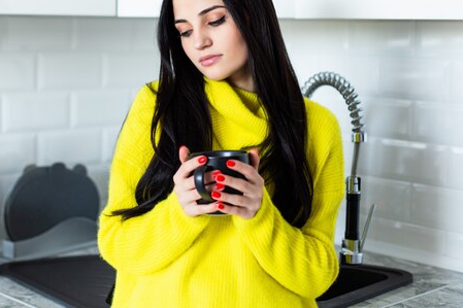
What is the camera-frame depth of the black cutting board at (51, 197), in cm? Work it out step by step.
Edges: (4, 204), (100, 204)
Actual span across the view ≈ 22.6 cm
Span in the image = 100 - 4 = 96 px
Focal length ≈ 890 px
Depth = focal length × actual span / span in the image = 890 × 22.6 / 96 = 209.5 cm
